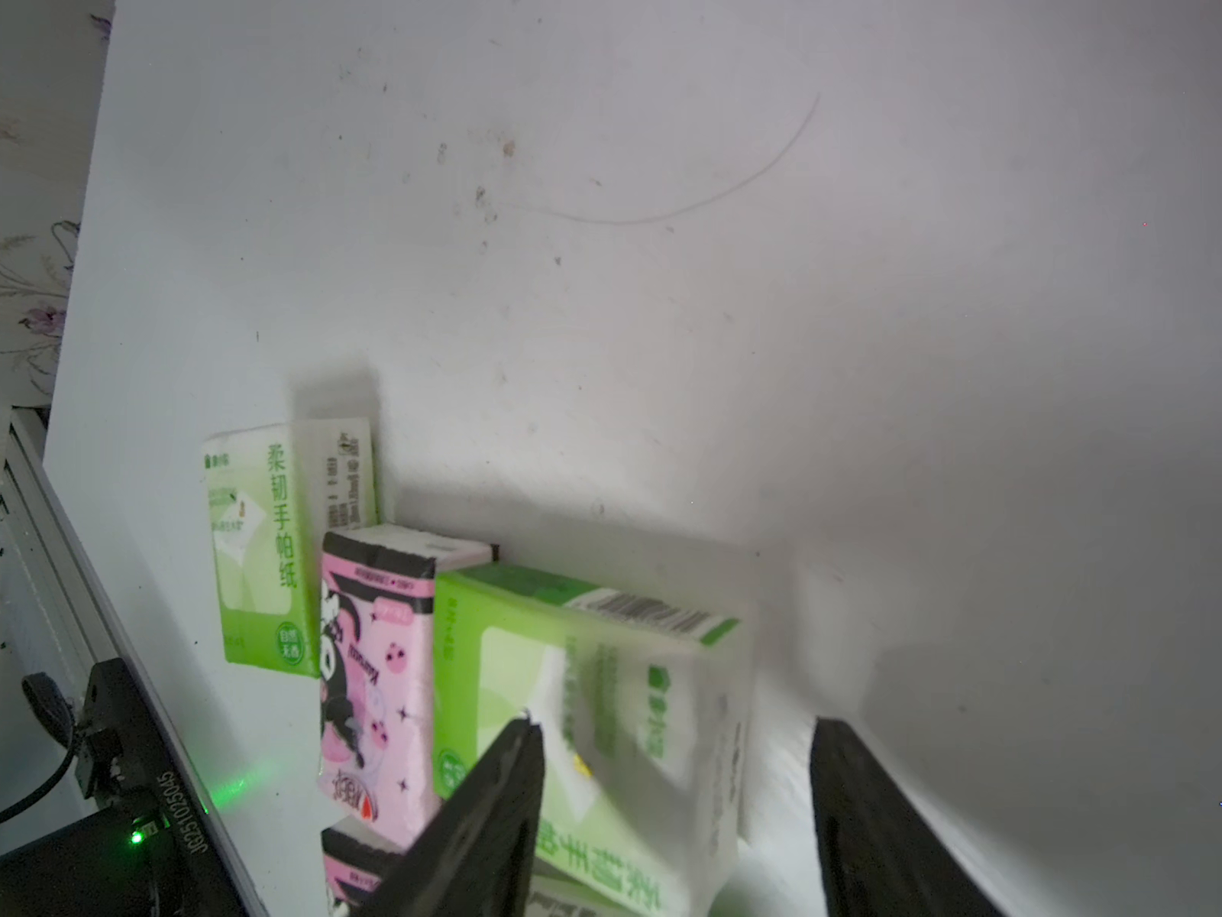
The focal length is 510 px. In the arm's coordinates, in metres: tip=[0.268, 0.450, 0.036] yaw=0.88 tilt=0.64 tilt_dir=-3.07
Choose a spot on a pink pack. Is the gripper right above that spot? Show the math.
Pink pack: pixel (384, 562)
Where the gripper would land: (665, 749)
Gap right in the image ≈ -0.079 m
Gap up in the image ≈ 0.025 m
Image right, in the arm's axes = (cos(yaw), sin(yaw)) = (cos(0.88), sin(0.88)) = (0.637, 0.771)
Image up, in the arm's axes = (-sin(yaw), cos(yaw)) = (-0.771, 0.637)
Move = gap right * image right + gap up * image up = -0.079 * (0.637, 0.771) + 0.025 * (-0.771, 0.637) = (-0.070, -0.045) m
New position = tip + move = (0.268, 0.450) + (-0.070, -0.045) = (0.198, 0.405) m
Length of the move = sqrt((-0.070)^2 + (-0.045)^2) = 0.083 m
Lined up (within 0.02 m)? 0.083 >= 0.02, so no
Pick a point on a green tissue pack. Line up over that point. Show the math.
Green tissue pack: pixel (628, 673)
Where the gripper would land: (665, 749)
Gap right in the image ≈ -0.007 m
Gap up in the image ≈ 0.013 m
Image right, in the arm's axes = (cos(yaw), sin(yaw)) = (cos(0.88), sin(0.88)) = (0.637, 0.771)
Image up, in the arm's axes = (-sin(yaw), cos(yaw)) = (-0.771, 0.637)
Move = gap right * image right + gap up * image up = -0.007 * (0.637, 0.771) + 0.013 * (-0.771, 0.637) = (-0.014, 0.003) m
New position = tip + move = (0.268, 0.450) + (-0.014, 0.003) = (0.254, 0.453) m
Length of the move = sqrt((-0.014)^2 + 0.003^2) = 0.014 m
Lined up before the move (within 0.02 m)? 0.014 < 0.02, so yes
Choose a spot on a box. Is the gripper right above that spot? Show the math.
Box: pixel (288, 475)
Where the gripper would land: (665, 749)
Gap right in the image ≈ -0.122 m
Gap up in the image ≈ 0.044 m
Image right, in the arm's axes = (cos(yaw), sin(yaw)) = (cos(0.88), sin(0.88)) = (0.637, 0.771)
Image up, in the arm's axes = (-sin(yaw), cos(yaw)) = (-0.771, 0.637)
Move = gap right * image right + gap up * image up = -0.122 * (0.637, 0.771) + 0.044 * (-0.771, 0.637) = (-0.112, -0.066) m
New position = tip + move = (0.268, 0.450) + (-0.112, -0.066) = (0.156, 0.384) m
Length of the move = sqrt((-0.112)^2 + (-0.066)^2) = 0.130 m
Lined up (within 0.02 m)? 0.130 >= 0.02, so no
